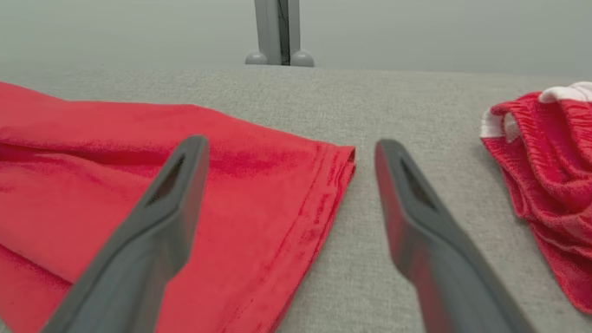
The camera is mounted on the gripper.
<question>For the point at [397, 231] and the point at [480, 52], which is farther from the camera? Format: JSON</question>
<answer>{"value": "point at [480, 52]"}</answer>
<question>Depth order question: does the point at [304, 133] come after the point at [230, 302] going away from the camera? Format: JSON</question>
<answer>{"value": true}</answer>
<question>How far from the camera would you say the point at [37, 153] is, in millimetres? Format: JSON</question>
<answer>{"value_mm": 256}</answer>
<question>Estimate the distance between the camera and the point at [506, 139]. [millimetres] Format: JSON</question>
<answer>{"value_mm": 259}</answer>
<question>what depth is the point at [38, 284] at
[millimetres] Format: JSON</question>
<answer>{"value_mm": 193}</answer>
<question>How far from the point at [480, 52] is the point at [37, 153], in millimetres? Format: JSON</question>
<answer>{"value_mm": 620}</answer>
